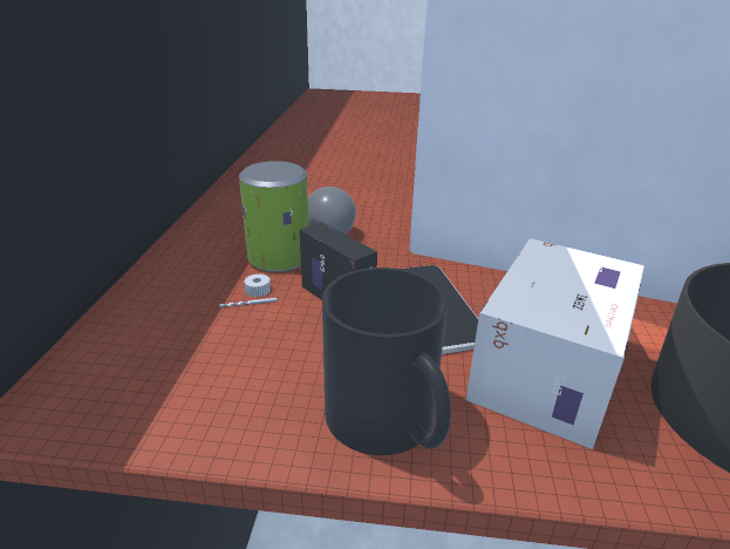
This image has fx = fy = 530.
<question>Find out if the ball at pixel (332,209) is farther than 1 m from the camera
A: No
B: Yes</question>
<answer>A</answer>
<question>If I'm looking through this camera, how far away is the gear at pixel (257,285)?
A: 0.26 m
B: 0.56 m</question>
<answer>B</answer>
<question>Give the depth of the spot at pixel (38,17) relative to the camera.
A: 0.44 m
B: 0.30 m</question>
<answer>A</answer>
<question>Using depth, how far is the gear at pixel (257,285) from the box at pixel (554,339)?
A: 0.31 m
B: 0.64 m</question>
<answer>A</answer>
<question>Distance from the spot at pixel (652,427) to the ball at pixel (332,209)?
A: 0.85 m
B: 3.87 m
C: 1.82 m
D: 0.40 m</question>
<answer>D</answer>
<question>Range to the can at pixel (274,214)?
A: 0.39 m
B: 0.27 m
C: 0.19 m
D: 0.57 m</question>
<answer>D</answer>
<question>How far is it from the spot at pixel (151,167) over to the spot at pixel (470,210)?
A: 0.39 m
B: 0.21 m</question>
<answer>A</answer>
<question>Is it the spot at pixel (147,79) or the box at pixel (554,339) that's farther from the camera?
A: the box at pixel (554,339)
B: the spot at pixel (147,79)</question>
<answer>B</answer>
